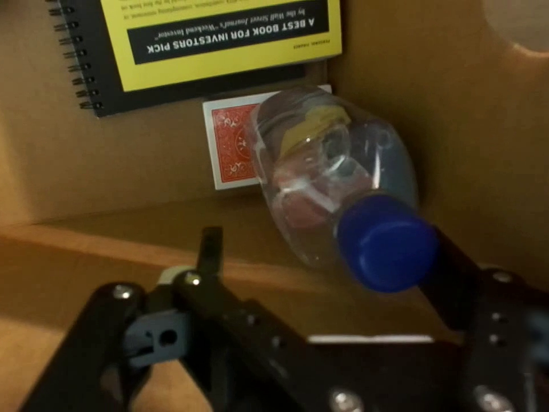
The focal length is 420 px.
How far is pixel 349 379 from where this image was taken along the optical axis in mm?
76

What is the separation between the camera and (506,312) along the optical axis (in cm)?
10.1

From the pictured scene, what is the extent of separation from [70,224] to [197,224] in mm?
101

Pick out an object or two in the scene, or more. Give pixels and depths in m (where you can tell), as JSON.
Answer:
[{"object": "blue cap", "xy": [387, 243], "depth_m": 0.140}, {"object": "red card pack", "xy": [233, 142], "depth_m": 0.296}, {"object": "yellow-and-black book", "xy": [230, 34], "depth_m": 0.252}, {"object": "clear bottle", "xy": [293, 200]}]

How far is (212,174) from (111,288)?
214 mm

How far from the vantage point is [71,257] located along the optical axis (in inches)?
9.97

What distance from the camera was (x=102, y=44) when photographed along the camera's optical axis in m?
0.239

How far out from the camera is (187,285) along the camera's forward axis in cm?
11.4

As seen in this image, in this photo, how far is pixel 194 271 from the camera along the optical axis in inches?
4.72

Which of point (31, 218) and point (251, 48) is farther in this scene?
point (31, 218)

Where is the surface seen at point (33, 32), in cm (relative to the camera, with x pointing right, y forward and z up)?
(-15.4, 25.7, 11.1)

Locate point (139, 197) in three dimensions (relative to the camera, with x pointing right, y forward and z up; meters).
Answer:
(-0.103, 0.315, 0.007)

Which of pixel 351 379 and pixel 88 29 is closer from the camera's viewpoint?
pixel 351 379

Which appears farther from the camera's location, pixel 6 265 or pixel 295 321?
pixel 6 265

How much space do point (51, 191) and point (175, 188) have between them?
91 millimetres

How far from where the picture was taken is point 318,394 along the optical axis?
2.79 inches

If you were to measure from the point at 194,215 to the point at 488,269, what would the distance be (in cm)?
20.5

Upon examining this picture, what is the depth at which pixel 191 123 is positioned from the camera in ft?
0.976
